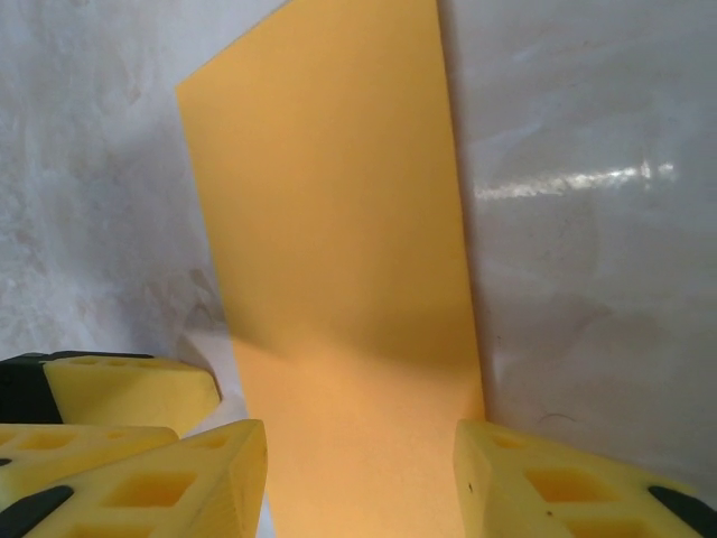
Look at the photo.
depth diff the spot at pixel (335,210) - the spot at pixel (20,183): -146mm
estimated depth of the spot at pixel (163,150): 154mm
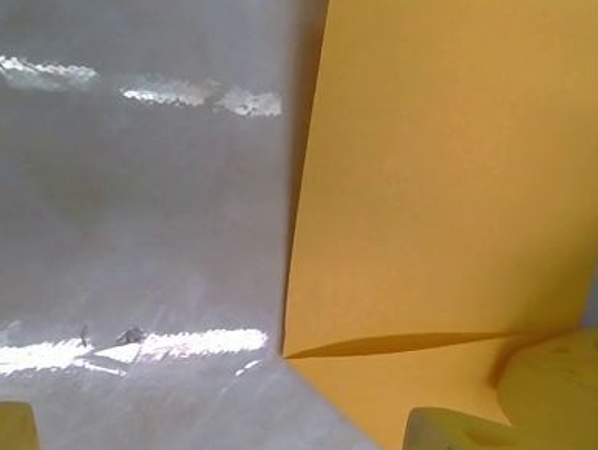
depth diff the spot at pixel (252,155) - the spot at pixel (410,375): -39mm
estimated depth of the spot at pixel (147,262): 123mm
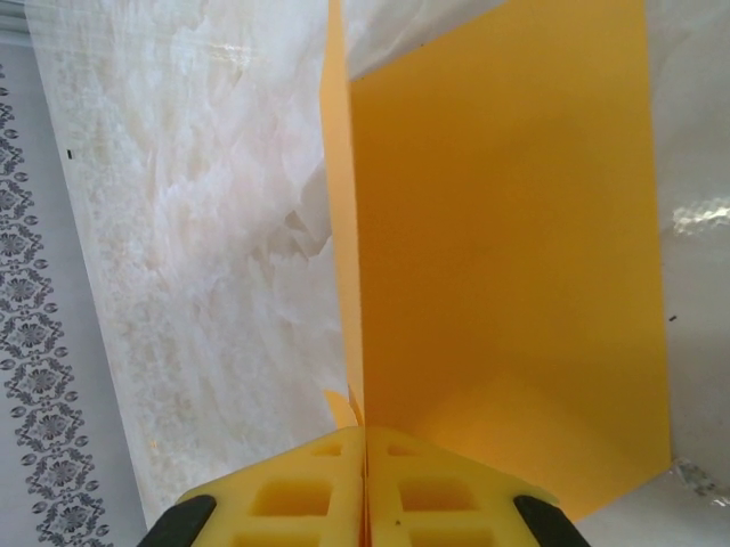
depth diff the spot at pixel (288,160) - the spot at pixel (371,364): 36mm
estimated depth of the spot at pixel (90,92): 381mm
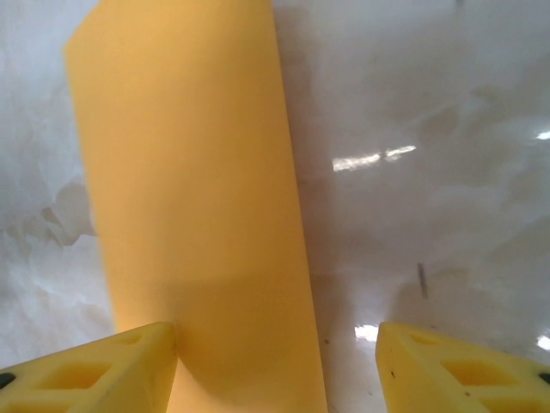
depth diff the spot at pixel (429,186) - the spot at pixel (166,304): -26mm
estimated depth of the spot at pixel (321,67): 93mm
